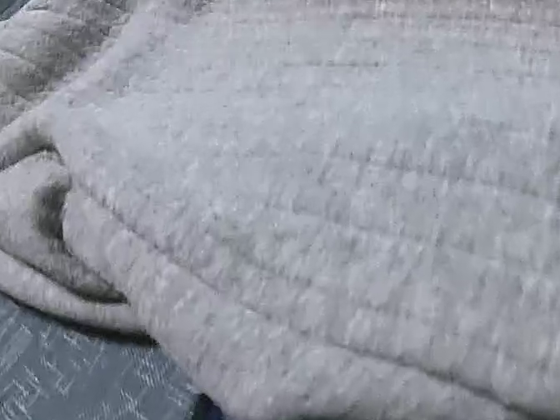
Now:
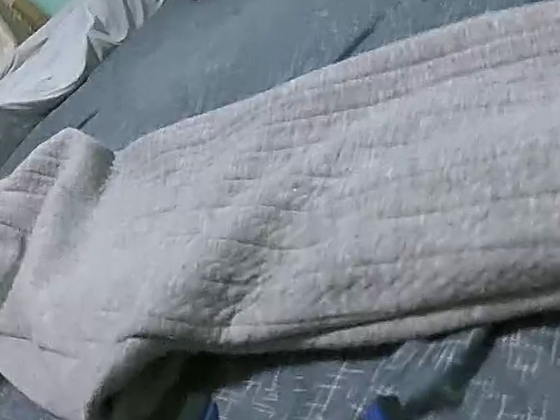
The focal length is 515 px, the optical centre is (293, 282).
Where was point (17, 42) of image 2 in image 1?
out of view
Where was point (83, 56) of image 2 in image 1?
out of view
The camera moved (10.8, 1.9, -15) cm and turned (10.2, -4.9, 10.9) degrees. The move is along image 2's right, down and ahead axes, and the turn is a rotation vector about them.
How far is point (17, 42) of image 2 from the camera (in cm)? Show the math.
Same point in image 1: out of view, so can't triangulate
Depth by eye ≈ 156.0 cm
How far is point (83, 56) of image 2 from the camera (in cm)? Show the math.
Same point in image 1: out of view, so can't triangulate
Depth by eye ≈ 106.1 cm
